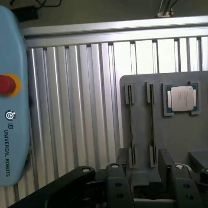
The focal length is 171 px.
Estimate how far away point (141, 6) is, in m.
1.127
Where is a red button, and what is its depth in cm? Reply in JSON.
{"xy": [3, 83], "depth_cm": 25.2}
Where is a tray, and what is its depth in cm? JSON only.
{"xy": [180, 138], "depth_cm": 30.7}
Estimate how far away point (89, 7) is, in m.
1.139
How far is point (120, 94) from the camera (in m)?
0.311
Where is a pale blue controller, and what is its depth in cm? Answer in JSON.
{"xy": [7, 42], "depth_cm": 26.7}
